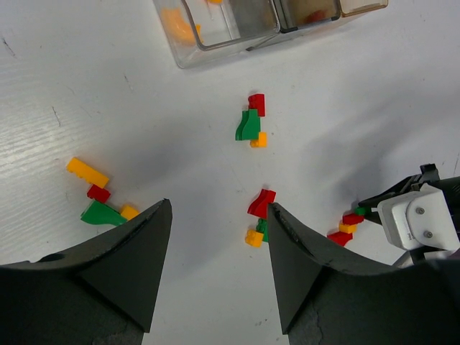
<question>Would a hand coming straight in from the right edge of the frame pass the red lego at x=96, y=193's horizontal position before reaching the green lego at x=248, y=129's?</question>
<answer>No</answer>
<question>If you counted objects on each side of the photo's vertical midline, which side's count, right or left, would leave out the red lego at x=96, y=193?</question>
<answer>Right</answer>
